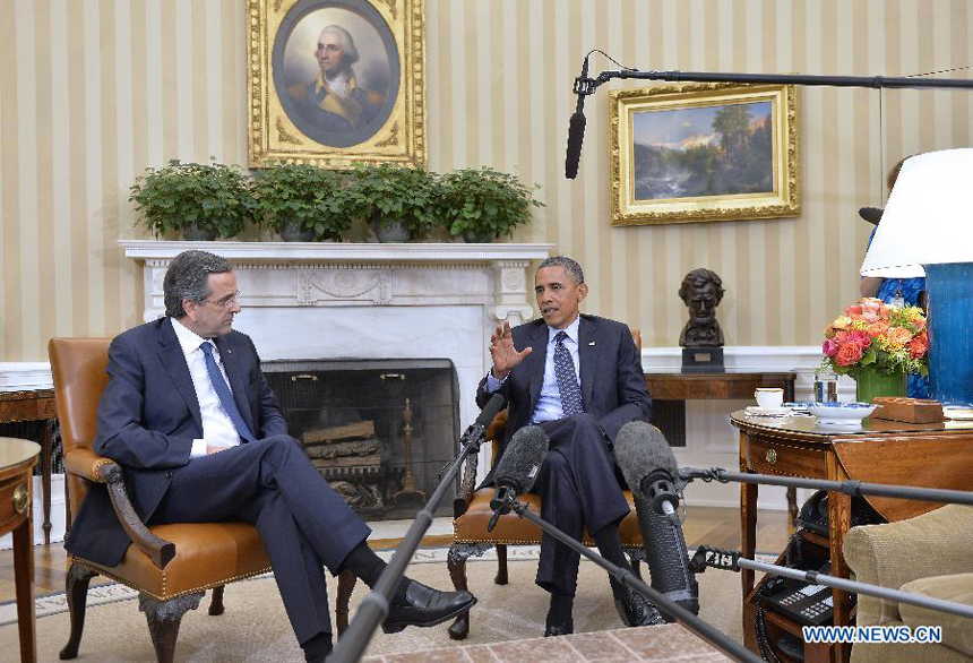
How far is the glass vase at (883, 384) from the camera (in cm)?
290.6
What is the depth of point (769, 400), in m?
3.020
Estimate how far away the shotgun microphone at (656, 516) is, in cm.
120.1
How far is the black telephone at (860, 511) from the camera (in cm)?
272.8
